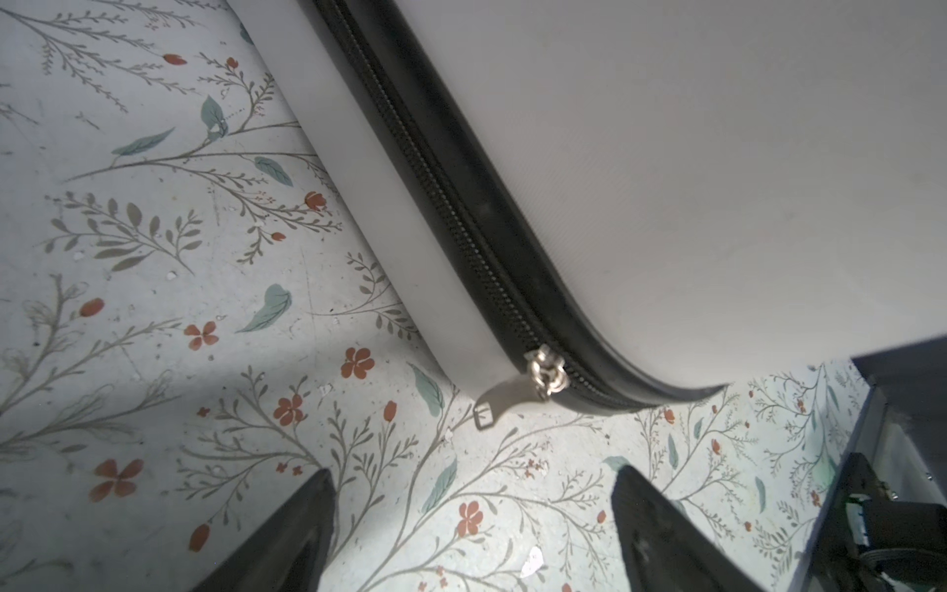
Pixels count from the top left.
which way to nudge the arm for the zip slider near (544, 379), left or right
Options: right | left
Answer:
right
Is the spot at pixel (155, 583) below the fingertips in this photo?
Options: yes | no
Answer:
yes
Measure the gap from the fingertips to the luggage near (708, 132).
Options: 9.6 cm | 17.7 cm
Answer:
9.6 cm
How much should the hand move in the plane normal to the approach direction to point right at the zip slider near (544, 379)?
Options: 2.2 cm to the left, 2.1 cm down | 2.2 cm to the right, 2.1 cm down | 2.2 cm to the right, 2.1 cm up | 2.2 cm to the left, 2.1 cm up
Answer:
2.2 cm to the right, 2.1 cm up
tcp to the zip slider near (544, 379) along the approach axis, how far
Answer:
1.8 cm
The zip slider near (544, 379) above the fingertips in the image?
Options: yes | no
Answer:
yes
